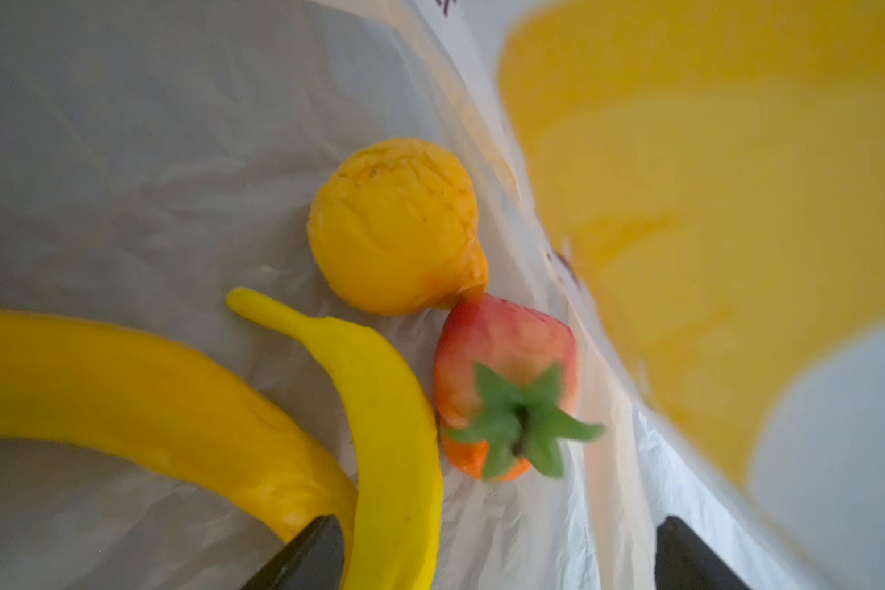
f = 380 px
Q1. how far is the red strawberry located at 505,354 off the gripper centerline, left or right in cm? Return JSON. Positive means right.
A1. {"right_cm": 0.6}

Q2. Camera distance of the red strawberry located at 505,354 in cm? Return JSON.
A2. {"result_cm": 14.3}

